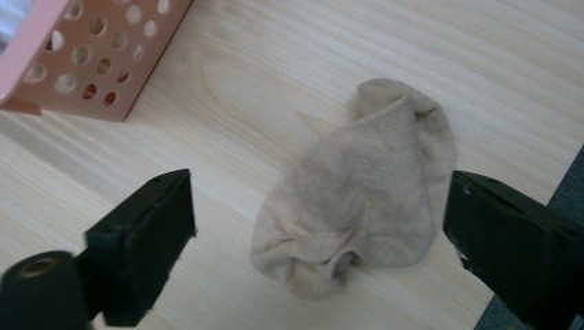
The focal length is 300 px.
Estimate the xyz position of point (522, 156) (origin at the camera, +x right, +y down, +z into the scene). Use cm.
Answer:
(12.8, -0.5, 16.4)

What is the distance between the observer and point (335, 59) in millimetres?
176

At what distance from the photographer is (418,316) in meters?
0.168

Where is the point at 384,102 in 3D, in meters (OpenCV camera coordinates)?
(0.047, -0.032, 0.151)

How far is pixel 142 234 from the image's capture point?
0.212 feet

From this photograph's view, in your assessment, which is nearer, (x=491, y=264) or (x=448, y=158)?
(x=491, y=264)

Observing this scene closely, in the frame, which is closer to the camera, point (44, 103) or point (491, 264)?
point (491, 264)

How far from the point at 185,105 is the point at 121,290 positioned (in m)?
0.141

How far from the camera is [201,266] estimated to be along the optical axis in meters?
0.181

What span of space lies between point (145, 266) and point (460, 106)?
17.3 cm

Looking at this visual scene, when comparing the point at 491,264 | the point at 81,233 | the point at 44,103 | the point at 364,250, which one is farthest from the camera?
the point at 81,233

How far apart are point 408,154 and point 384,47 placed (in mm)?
71

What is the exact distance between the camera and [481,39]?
0.168 meters

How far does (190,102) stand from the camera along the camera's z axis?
184mm

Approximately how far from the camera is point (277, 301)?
176mm

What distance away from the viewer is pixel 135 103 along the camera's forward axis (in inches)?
7.39

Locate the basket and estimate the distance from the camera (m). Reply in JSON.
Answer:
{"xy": [88, 62], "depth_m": 0.138}

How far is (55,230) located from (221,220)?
11.0cm

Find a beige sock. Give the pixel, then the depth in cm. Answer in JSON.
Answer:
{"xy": [358, 186], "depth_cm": 15.7}
